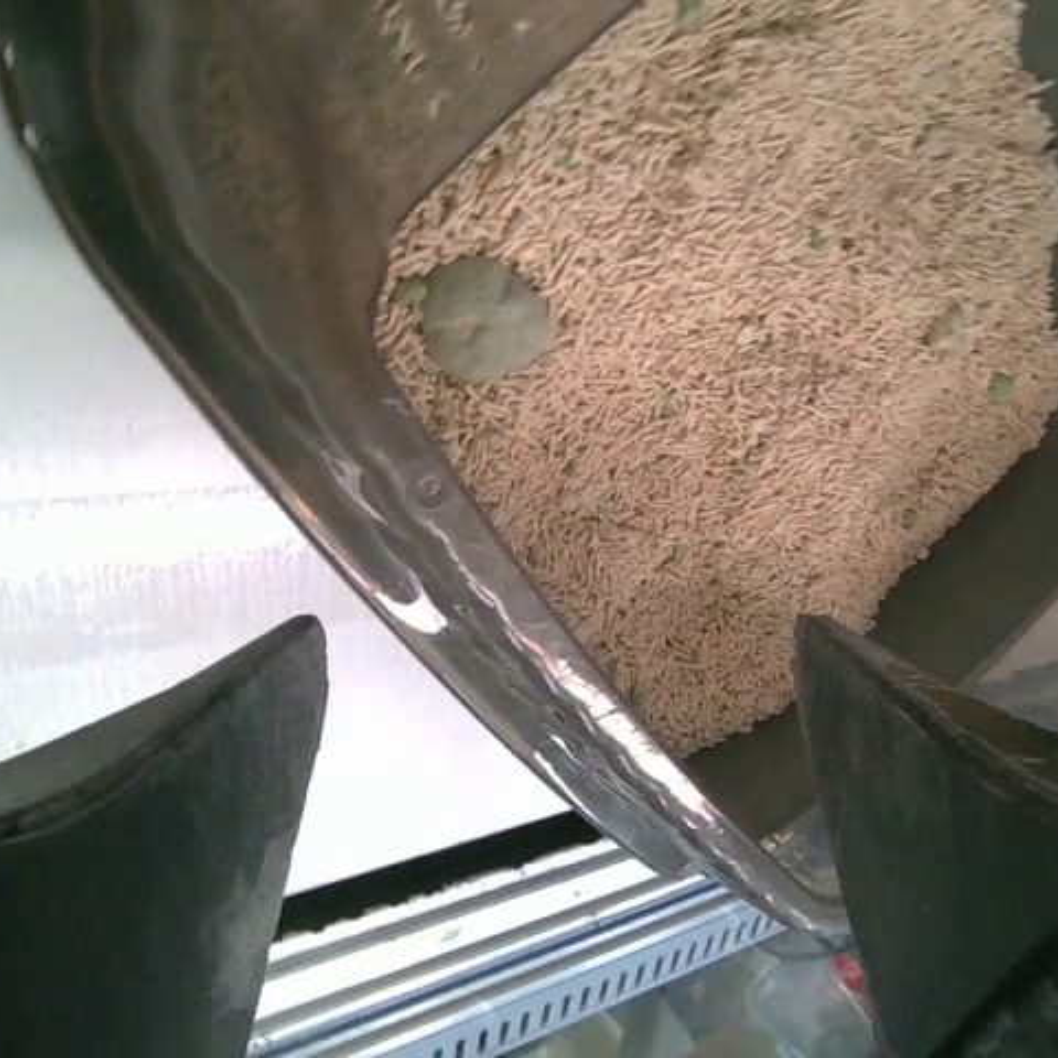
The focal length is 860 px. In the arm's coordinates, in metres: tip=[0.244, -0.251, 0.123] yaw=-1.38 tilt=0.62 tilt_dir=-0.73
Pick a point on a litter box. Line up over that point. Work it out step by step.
Litter box: pixel (234, 153)
Where the gripper would land: (494, 570)
Offset right in the image ~ -0.033 m
Offset up in the image ~ 0.077 m
Image right, in the arm's axes = (cos(yaw), sin(yaw)) = (cos(-1.38), sin(-1.38)) = (0.190, -0.982)
Image up, in the arm's axes = (-sin(yaw), cos(yaw)) = (0.982, 0.190)
Move = offset right * image right + offset up * image up = -0.033 * (0.190, -0.982) + 0.077 * (0.982, 0.190) = (0.069, 0.047) m
New position = tip + move = (0.244, -0.251) + (0.069, 0.047) = (0.313, -0.204) m
Distance to move = sqrt(0.069**2 + 0.047**2) = 0.083 m
Already lined up (within 0.02 m)? 0.083 >= 0.02, so no
